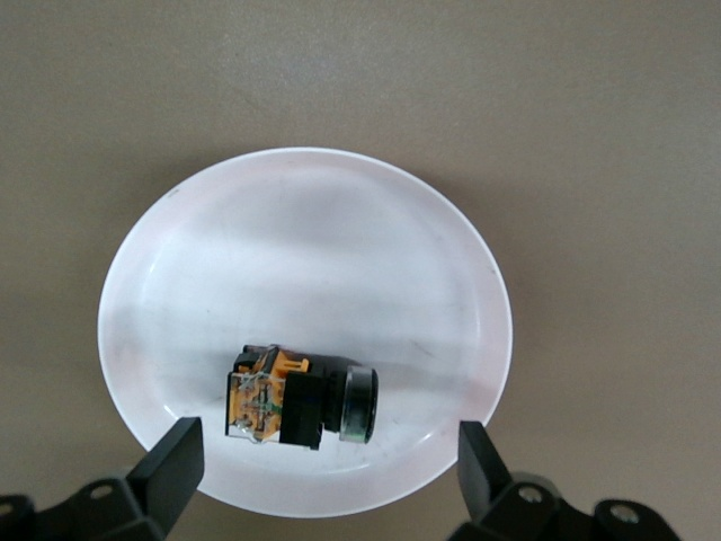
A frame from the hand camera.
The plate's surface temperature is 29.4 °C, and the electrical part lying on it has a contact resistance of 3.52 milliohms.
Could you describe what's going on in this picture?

A round, pale plate sits on a plain brownish surface, with a small black and orange component with a clear casing lying on it. Two black gripper fingers reach in from the bottom corners of the view.

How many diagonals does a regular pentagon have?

A regular pentagon has five diagonals.

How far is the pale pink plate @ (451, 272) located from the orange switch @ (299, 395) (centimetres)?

Around 8.9cm.

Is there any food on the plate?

No, there isn't.

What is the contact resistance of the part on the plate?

Its contact resistance is 3.52 milliohms.

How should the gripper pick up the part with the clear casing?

Grip it gently around its solid black middle so the clear casing isn't squeezed.

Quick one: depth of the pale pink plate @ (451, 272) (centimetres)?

Roughly 20.3cm.

